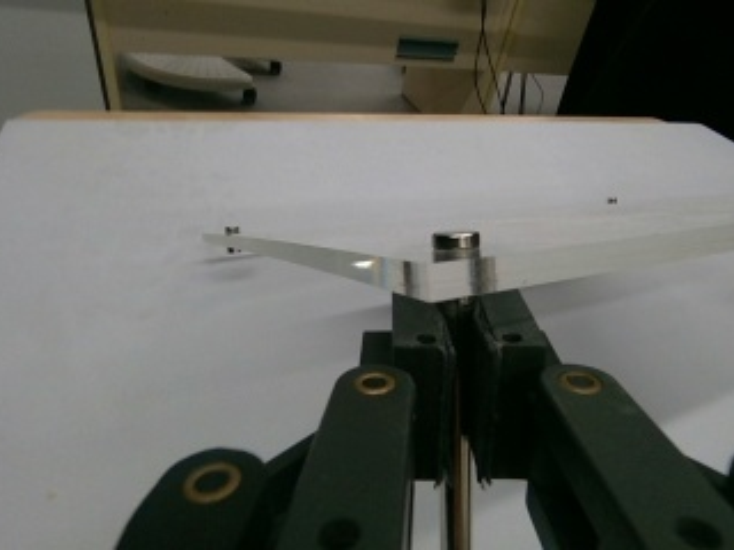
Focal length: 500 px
- Between pixel (157, 65) and pixel (193, 28), which is nearer the lens?
- Pixel (193, 28)
- Estimate the distance from the camera to pixel (636, 420).
- ~5.9 cm
- I want to know how far pixel (501, 519) is from the camera.
- ~20.3 cm
- What's the distance to pixel (248, 351) from the camera position?
- ~25.1 cm
- Distance of pixel (333, 161) from the lens?
- ~41.1 cm
- How much is the distance from pixel (636, 420) to pixel (248, 351)?
- ~21.4 cm
